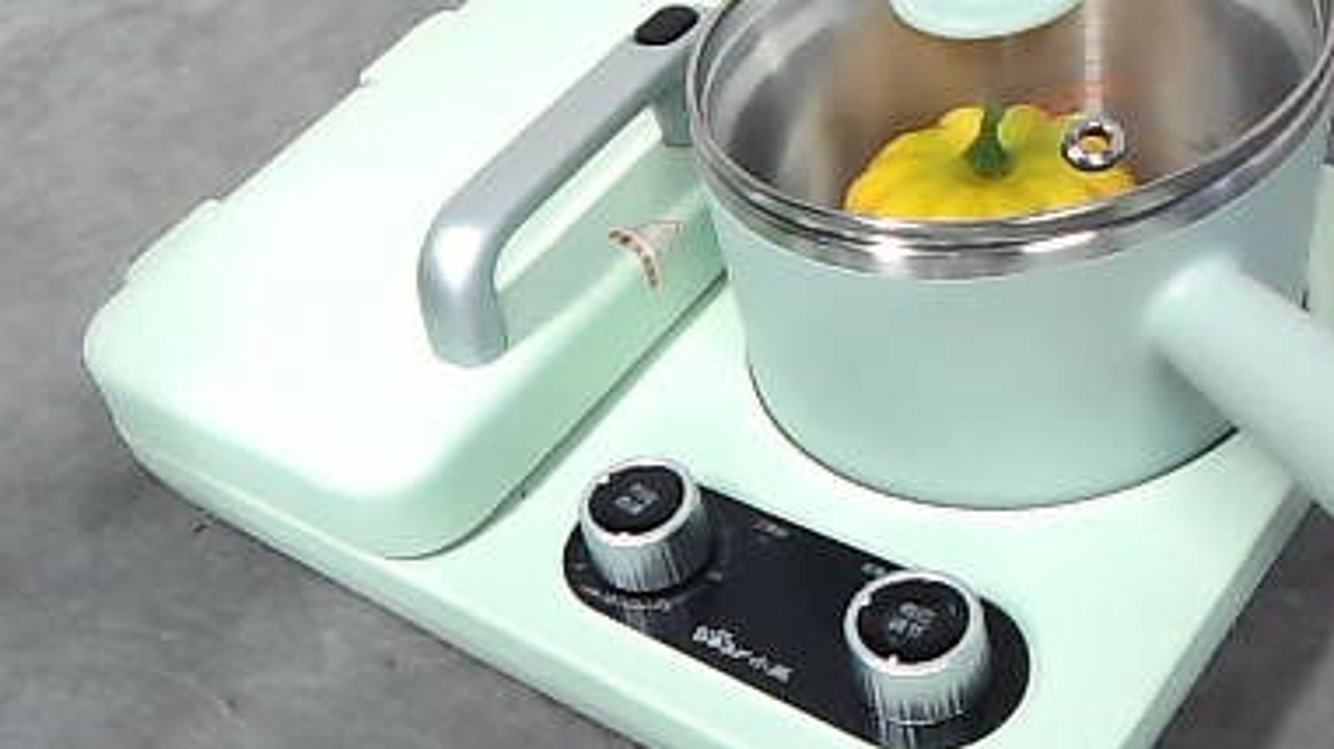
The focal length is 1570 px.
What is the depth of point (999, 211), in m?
0.40
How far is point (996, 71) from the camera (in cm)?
39.6
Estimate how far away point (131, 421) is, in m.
0.51
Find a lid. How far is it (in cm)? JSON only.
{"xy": [1139, 1], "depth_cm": 40.3}
